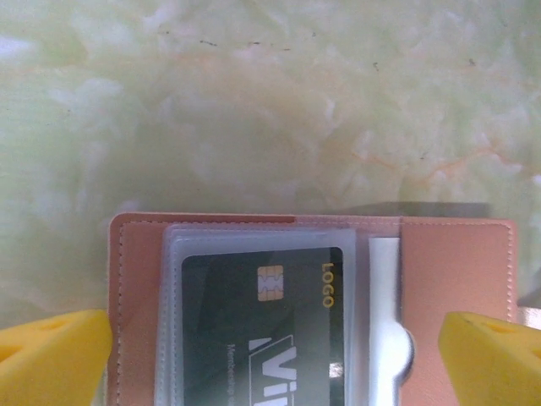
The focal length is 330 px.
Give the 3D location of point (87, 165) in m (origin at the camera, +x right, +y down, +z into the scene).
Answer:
(-0.055, -0.011, 0.100)

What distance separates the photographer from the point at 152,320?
98 mm

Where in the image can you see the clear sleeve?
(173, 254)

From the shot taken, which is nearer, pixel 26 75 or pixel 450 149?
pixel 26 75

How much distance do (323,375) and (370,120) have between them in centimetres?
9.6

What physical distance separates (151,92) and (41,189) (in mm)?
44

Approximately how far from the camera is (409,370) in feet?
0.42

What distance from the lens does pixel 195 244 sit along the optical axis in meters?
0.10

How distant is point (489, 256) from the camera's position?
0.14m

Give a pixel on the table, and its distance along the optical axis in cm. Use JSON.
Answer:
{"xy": [270, 101], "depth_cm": 11.9}

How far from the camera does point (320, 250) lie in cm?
11.0

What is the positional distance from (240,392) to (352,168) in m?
0.09

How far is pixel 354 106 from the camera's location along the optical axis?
0.428ft

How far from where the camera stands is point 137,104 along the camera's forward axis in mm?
105

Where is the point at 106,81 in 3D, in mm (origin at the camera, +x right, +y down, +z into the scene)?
(-51, -37, 102)

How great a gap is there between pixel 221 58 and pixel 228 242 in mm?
63

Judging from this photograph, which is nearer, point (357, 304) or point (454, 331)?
point (454, 331)

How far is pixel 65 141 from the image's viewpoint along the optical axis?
0.10 meters

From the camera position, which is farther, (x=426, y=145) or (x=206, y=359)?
(x=426, y=145)
